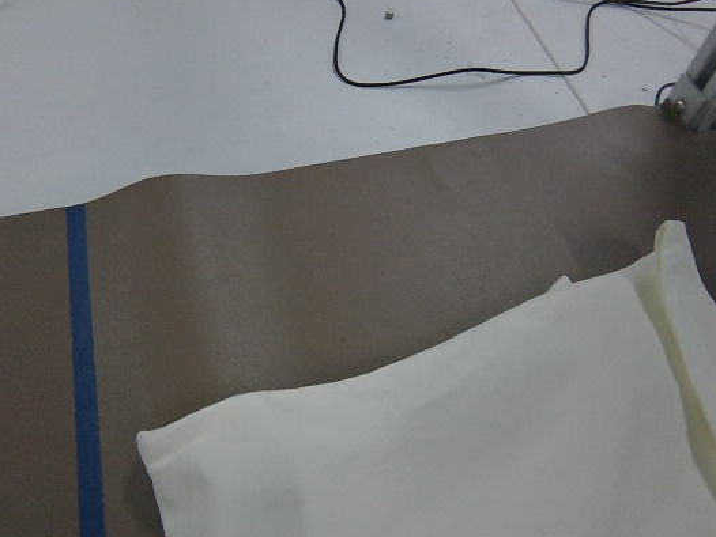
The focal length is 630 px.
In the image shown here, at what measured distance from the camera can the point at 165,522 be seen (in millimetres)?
250

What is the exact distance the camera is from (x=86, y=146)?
509 mm

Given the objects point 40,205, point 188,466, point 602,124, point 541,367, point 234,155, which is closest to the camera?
point 188,466

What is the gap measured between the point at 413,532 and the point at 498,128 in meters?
0.39

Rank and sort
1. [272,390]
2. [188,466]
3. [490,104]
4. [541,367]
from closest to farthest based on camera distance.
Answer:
[188,466] → [272,390] → [541,367] → [490,104]

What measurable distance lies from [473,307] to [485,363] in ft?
0.10

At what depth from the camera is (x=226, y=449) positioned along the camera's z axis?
0.27 m

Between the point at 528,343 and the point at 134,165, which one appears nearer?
the point at 528,343

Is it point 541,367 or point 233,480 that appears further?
point 541,367

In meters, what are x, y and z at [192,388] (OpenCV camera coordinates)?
(-0.076, 0.055, 0.290)

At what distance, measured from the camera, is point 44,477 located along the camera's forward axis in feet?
0.86

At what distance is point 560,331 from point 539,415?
48mm

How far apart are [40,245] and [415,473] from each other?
0.728 feet

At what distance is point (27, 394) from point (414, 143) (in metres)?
0.36

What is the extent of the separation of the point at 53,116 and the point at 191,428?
376 mm

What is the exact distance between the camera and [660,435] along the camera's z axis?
0.29 m

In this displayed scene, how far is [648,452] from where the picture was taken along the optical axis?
0.29 metres

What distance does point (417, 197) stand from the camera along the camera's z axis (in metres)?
0.36

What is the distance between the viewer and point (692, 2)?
0.68 metres

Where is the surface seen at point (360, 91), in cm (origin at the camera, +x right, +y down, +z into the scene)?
(0.2, -15.8, 56.7)

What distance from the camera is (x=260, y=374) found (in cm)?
29.6

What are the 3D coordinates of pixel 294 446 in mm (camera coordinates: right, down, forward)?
(-28, 78, 276)

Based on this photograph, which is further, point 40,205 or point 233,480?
point 40,205
